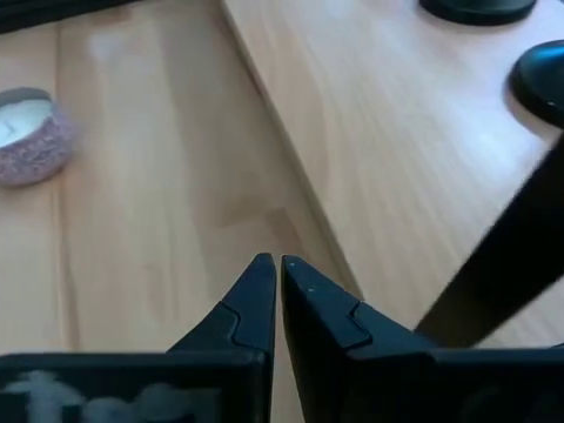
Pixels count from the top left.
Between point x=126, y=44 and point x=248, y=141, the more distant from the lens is point x=126, y=44.
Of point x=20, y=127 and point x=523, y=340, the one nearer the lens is point x=523, y=340.
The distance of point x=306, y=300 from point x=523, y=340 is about 8.7 cm.
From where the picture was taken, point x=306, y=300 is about 7.8 cm away.
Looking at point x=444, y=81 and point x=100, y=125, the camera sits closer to point x=444, y=81.
